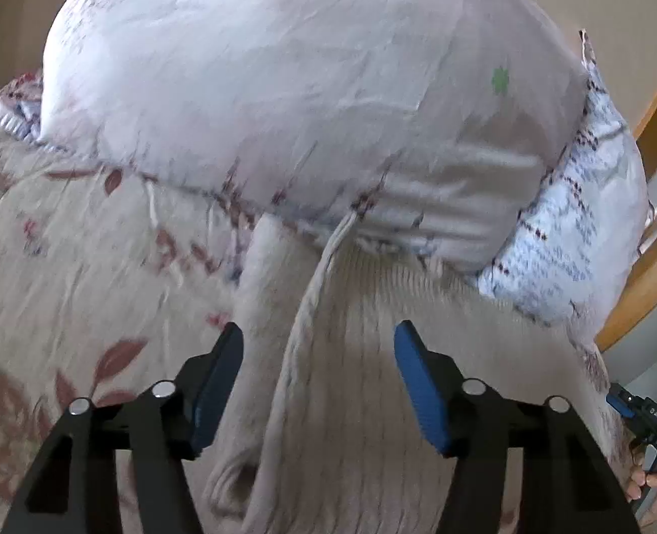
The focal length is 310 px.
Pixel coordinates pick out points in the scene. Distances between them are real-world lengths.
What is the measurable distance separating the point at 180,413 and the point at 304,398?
0.314 feet

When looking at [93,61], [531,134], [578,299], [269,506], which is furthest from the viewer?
[578,299]

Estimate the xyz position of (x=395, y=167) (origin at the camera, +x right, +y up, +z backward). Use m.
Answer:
(0.049, 0.073, -0.215)

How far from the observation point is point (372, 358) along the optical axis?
20.7cm

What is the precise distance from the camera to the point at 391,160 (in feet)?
0.691

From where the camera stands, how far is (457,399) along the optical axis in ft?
0.241

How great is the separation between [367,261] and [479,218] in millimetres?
126

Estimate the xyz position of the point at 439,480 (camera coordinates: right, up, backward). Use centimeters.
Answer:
(7.5, -14.3, -16.1)

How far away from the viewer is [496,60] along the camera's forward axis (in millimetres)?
175

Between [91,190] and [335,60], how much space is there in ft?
0.643

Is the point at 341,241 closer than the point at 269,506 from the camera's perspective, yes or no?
No

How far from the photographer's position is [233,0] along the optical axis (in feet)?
0.424

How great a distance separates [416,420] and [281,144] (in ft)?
0.676

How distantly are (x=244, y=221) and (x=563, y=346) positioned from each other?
0.522 meters

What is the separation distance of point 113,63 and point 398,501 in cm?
33.2

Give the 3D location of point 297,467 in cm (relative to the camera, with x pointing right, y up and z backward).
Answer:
(-1.5, -9.9, -12.9)

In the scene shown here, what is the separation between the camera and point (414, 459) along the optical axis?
0.545ft

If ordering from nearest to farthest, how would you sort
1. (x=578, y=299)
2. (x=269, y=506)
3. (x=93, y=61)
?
(x=269, y=506) → (x=93, y=61) → (x=578, y=299)

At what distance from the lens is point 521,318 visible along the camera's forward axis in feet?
1.184

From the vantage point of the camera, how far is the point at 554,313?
378mm

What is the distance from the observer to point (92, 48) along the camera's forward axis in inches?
4.98

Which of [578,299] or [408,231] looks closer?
[408,231]

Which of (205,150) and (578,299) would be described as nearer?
(205,150)
